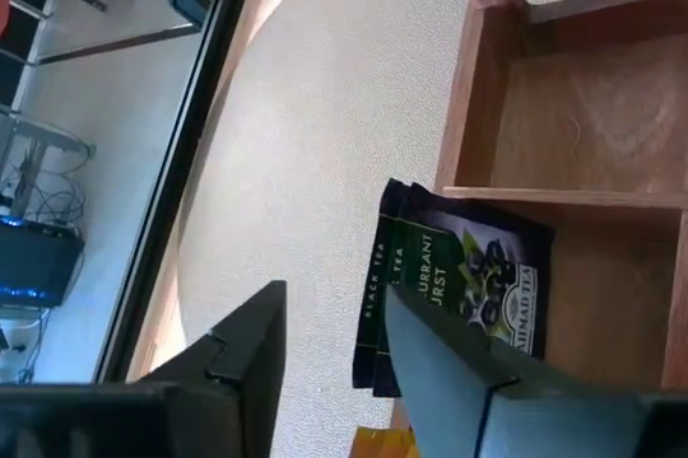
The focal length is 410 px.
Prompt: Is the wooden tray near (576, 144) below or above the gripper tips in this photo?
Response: above

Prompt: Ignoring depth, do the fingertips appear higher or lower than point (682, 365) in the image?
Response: higher

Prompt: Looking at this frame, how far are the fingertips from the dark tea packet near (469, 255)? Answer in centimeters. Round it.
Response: 6 centimetres

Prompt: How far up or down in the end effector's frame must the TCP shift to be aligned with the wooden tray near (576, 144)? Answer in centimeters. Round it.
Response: up: 3 centimetres

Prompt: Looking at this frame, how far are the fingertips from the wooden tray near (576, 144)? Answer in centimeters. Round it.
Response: 13 centimetres

